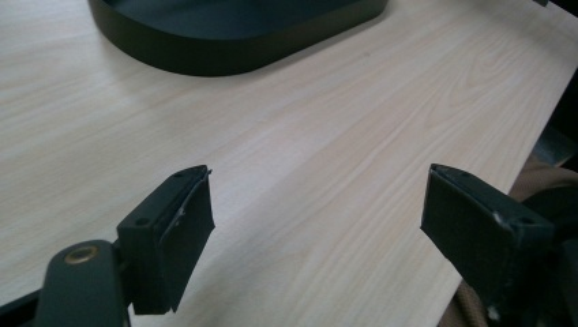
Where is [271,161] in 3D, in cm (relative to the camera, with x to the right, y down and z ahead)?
(-1.0, -0.1, 17.3)

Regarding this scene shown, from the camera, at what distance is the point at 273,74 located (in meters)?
0.211

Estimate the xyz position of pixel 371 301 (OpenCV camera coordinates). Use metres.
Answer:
(0.040, 0.067, 0.144)

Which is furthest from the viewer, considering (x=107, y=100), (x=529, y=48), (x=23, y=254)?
(x=529, y=48)

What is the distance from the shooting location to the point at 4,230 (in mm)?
124

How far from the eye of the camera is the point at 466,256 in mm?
78

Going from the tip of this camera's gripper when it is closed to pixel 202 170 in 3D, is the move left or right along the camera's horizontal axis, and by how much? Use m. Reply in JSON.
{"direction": "left", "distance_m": 0.037}

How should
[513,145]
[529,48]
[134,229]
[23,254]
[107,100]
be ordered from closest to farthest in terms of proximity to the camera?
1. [134,229]
2. [23,254]
3. [107,100]
4. [513,145]
5. [529,48]

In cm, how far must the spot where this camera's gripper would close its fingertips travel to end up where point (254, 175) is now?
6.0

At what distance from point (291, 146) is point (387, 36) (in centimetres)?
17.1

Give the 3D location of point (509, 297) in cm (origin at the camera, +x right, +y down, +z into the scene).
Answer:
(5.0, 3.0, 6.7)

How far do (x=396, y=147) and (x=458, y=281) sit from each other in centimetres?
8.8

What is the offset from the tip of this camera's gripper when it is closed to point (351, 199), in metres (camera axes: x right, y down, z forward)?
(0.026, 0.013, 0.058)

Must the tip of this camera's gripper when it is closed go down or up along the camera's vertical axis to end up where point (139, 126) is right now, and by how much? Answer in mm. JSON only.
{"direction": "up", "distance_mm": 28}

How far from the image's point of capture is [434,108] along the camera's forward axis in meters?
0.235

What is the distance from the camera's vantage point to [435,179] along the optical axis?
0.089m

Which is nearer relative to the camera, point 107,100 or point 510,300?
point 510,300

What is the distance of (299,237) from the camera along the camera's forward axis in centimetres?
15.2

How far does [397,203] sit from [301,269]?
0.072 meters

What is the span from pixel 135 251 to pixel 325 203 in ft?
0.377

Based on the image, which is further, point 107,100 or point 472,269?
point 107,100

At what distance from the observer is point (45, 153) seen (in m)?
0.144

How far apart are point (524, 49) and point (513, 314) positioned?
37.6cm

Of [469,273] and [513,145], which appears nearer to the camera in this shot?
[469,273]

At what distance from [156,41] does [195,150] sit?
0.069m

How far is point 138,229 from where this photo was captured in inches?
2.49

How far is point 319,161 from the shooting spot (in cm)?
18.1
